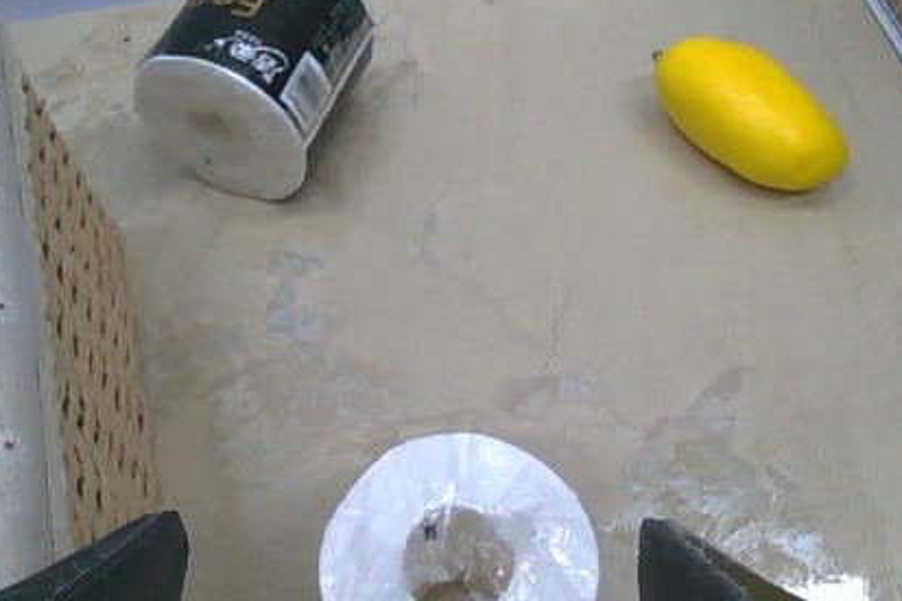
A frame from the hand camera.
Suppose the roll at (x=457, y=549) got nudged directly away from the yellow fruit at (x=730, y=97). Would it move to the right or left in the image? left
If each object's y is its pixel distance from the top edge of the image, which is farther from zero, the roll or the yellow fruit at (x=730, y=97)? the roll
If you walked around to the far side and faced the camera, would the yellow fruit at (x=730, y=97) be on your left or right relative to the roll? left
